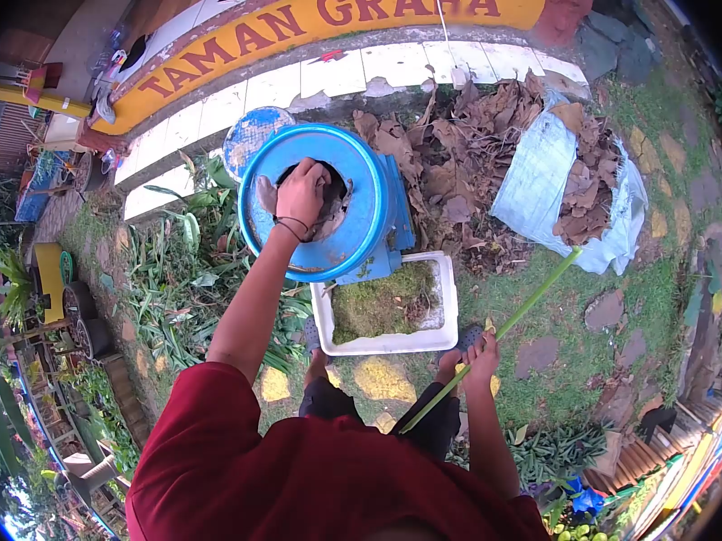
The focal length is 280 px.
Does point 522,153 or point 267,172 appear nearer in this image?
point 267,172

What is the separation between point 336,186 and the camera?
0.54 metres

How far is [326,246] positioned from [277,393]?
1.38 meters

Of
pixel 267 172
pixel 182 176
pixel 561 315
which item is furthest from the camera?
pixel 182 176

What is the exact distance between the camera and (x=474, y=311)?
1247 mm

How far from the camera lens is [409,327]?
1.32 m

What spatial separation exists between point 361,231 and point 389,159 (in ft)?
1.47

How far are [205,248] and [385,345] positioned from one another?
39.76 inches

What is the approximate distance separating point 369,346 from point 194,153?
4.759 feet

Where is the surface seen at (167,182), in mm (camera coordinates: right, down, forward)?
(-1246, -582, 1407)

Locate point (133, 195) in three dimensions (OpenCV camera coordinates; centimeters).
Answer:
(-167.8, -57.4, 148.3)

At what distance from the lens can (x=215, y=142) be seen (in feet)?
4.14

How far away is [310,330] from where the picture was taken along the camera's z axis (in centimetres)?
137.8

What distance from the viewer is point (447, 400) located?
2.649 ft

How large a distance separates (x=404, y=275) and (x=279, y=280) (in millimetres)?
810

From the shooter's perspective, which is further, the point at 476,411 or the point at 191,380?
the point at 476,411

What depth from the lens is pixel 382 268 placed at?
2.640 ft

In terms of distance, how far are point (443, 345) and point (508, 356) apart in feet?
1.39

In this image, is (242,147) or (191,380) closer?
(191,380)

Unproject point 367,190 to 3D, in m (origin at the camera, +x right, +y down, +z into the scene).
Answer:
(0.013, -0.143, 0.480)

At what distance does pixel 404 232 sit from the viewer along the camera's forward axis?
86.8 centimetres

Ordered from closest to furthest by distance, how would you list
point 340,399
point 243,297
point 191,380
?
point 191,380 → point 243,297 → point 340,399

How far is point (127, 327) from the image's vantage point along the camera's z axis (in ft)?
5.91
